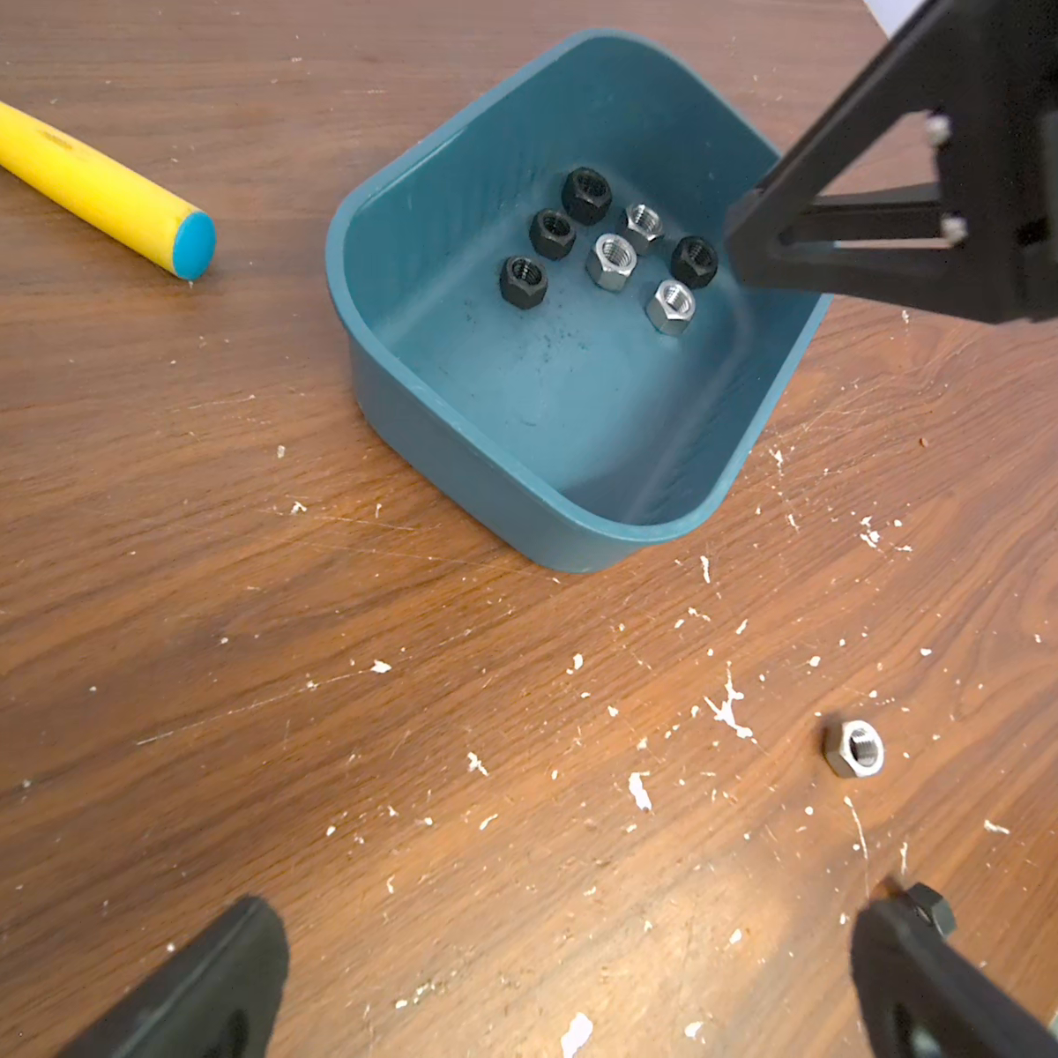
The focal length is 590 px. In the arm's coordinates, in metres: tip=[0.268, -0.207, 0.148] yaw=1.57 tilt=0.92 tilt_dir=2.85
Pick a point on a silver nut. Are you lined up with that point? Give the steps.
Silver nut: at (853, 749)
Spot straight below the gripper: (427, 876)
Error right in the image: about 0.199 m
Error up in the image: about 0.049 m
Image right, in the arm's axes = (cos(yaw), sin(yaw)) = (cos(1.57), sin(1.57)) = (0.001, 1.000)
Image up, in the arm's axes = (-sin(yaw), cos(yaw)) = (-1.000, 0.001)
Move = error right * image right + error up * image up = 0.199 * (0.001, 1.000) + 0.049 * (-1.000, 0.001) = (-0.049, 0.199) m
Goal = tip + move = (0.268, -0.207) + (-0.049, 0.199) = (0.219, -0.008) m
Length of the move = sqrt((-0.049)^2 + 0.199^2) = 0.205 m
Lined up (within 0.02 m)? 0.205 >= 0.02, so no
